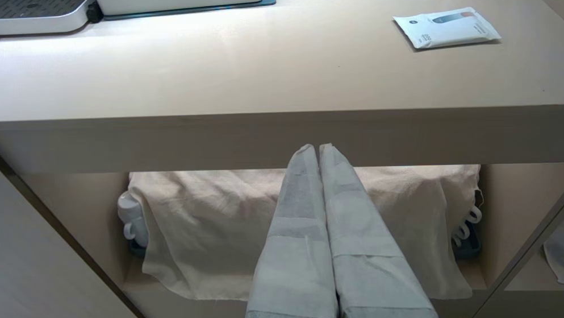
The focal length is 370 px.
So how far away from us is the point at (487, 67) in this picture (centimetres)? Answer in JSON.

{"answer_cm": 47.8}

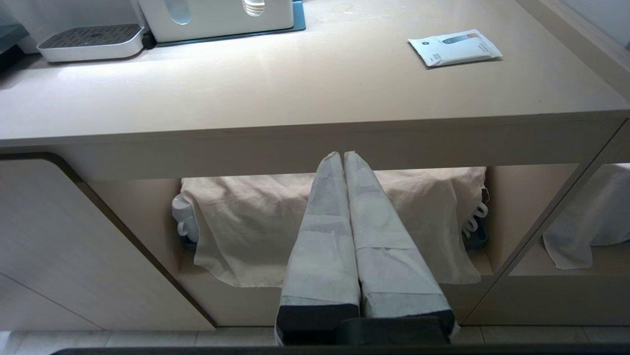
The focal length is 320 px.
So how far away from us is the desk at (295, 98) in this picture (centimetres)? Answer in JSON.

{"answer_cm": 47.9}

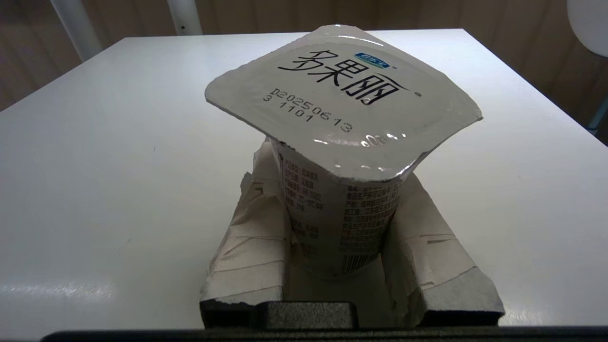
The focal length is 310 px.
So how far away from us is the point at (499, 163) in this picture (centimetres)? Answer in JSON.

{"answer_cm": 31.0}

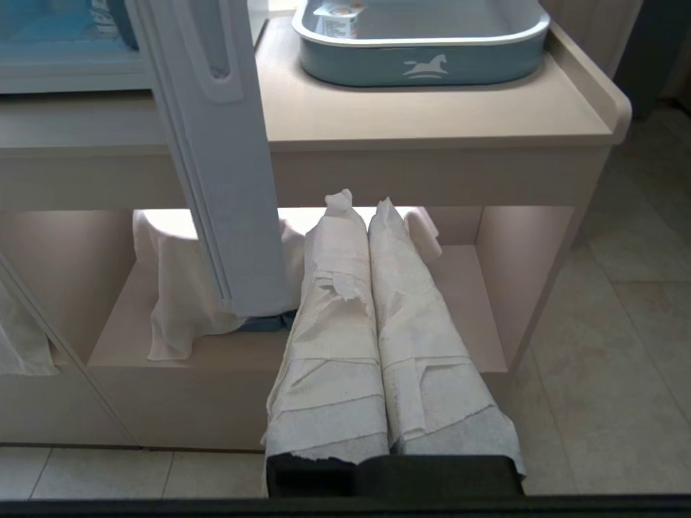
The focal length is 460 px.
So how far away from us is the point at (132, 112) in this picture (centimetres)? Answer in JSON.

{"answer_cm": 59.0}

